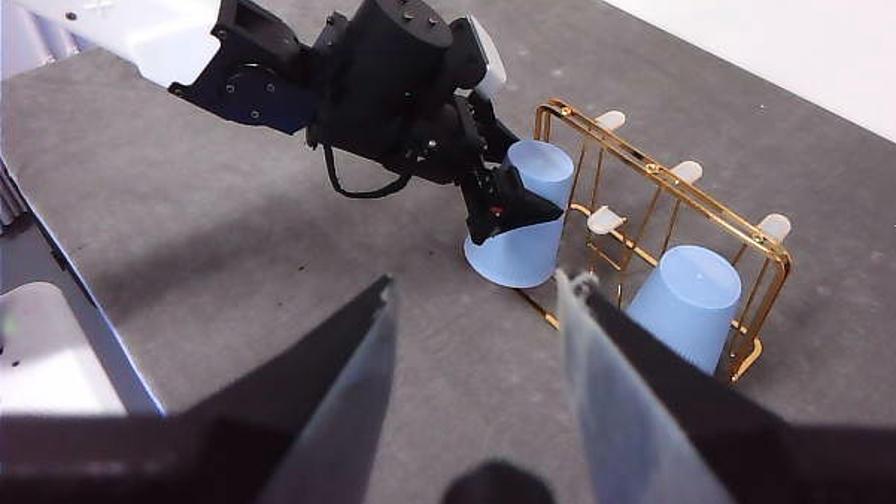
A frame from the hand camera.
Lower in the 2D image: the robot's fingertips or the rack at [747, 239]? The robot's fingertips are lower in the 2D image.
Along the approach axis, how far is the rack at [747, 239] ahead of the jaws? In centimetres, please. 30.3 cm forward.
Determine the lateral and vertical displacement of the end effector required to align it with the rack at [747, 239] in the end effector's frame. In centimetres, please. It's 17.5 cm to the right and 14.2 cm down in the gripper's frame.
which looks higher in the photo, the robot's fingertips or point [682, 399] In the photo, the robot's fingertips appear higher than point [682, 399].
